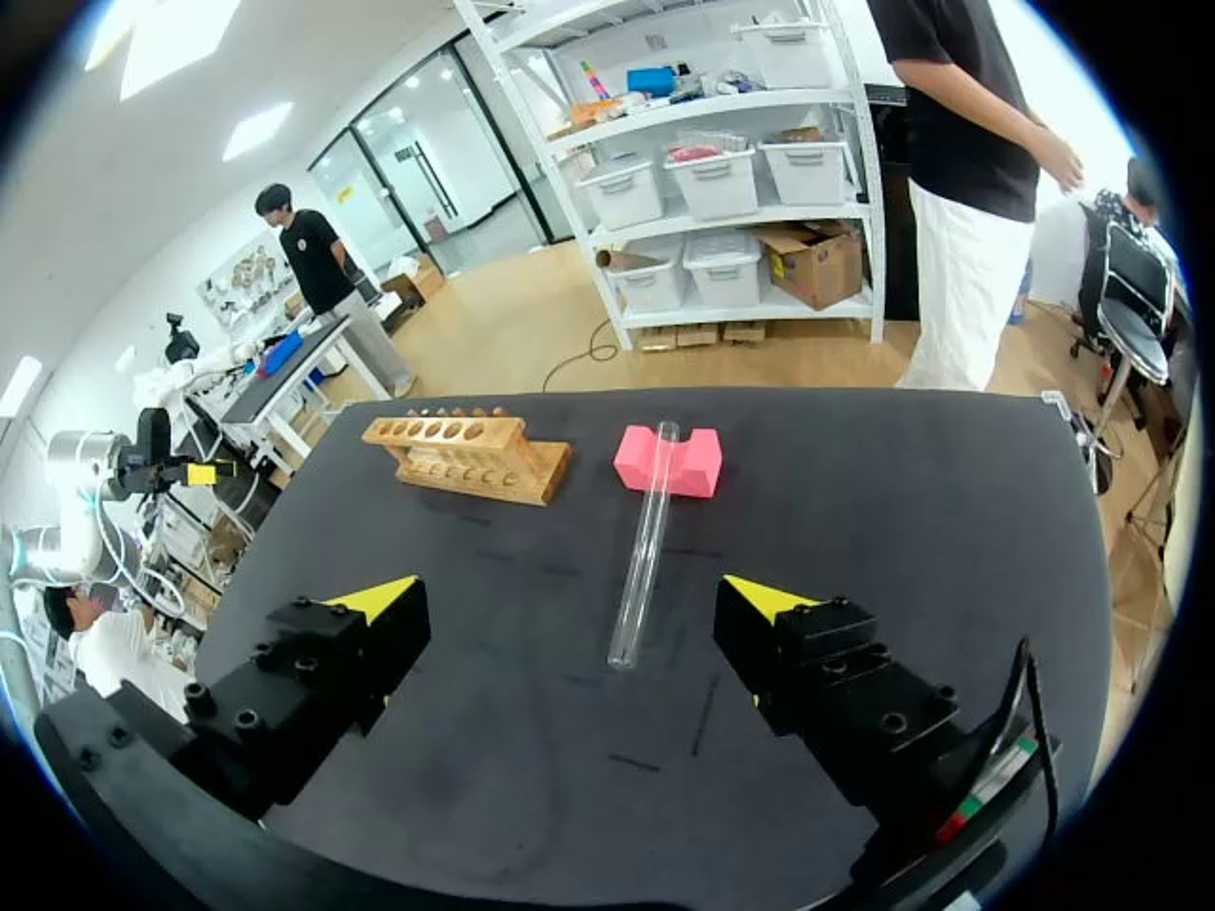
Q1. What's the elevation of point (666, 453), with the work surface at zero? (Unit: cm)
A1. 2.9 cm

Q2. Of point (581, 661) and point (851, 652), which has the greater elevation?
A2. Point (851, 652)

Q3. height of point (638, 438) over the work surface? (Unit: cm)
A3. 3.7 cm

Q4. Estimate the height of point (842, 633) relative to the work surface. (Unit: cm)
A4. 19.5 cm

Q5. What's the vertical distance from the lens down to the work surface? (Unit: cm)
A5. 28.0 cm

